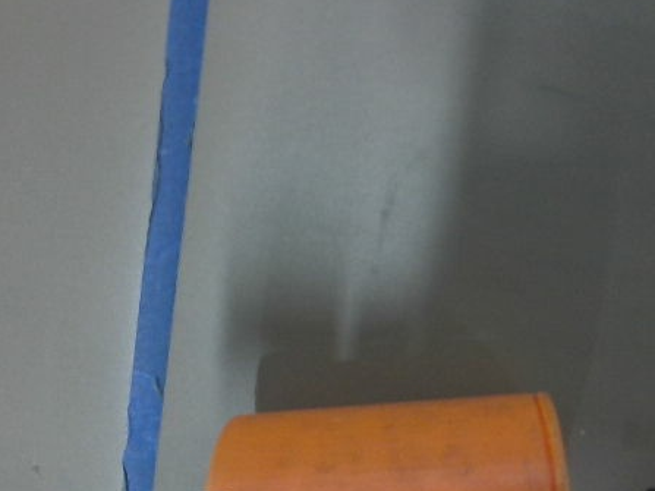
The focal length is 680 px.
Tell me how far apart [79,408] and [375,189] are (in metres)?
0.107

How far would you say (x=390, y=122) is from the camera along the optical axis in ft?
0.581

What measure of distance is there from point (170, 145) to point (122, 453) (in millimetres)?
91

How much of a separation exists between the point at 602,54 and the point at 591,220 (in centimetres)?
4.1

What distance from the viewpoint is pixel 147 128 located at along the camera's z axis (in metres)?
0.189

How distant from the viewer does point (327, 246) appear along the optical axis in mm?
184

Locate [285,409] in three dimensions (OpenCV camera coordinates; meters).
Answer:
(-0.012, 0.046, 0.192)

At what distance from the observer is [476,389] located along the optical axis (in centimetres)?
18.2

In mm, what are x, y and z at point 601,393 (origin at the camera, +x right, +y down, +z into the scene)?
(73, 40, 176)

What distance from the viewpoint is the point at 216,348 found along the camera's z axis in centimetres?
19.3

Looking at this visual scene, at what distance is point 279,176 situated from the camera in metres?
0.184

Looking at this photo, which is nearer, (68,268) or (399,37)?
(399,37)

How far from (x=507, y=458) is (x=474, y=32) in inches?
4.06

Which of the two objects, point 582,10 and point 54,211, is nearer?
point 582,10

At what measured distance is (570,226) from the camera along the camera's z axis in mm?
172

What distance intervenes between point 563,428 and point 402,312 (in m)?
0.054

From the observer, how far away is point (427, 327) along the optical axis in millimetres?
182

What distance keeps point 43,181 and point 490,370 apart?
134mm

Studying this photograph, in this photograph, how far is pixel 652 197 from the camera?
168mm

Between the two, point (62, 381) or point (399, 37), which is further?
point (62, 381)

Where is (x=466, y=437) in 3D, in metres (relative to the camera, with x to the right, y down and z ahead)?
(0.031, 0.043, 0.148)
